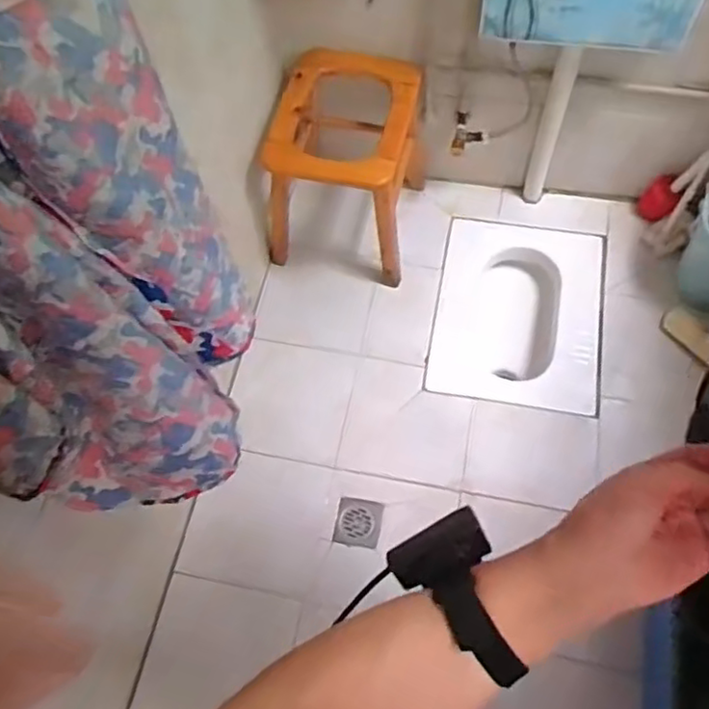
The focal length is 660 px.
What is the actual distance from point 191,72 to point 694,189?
3.693 ft

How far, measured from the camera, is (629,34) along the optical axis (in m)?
1.216

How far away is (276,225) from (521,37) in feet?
2.132

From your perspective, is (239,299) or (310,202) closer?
(239,299)

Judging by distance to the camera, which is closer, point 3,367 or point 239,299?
point 3,367

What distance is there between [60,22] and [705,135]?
4.802 feet

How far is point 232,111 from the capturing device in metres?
1.280

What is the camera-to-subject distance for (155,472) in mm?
784

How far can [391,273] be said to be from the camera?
1.562m

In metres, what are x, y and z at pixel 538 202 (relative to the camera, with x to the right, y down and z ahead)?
(0.484, -0.400, 1.739)

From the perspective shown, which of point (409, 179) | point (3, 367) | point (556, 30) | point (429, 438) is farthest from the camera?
point (409, 179)

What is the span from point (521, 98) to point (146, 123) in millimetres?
1048

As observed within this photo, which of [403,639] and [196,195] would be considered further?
[196,195]

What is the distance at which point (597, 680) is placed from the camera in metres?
1.262

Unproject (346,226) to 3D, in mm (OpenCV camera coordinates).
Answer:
(-21, -329, 1697)

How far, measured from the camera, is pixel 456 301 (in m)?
1.682

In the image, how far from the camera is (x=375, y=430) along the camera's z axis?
1468mm

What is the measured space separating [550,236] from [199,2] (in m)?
1.028

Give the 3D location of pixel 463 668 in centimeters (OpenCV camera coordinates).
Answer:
(6.4, 18.3, 38.5)

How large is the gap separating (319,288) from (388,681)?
1.371m

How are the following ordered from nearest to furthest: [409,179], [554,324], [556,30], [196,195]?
1. [196,195]
2. [556,30]
3. [554,324]
4. [409,179]

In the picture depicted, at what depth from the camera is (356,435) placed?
4.786ft

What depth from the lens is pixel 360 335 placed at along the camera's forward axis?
1639mm
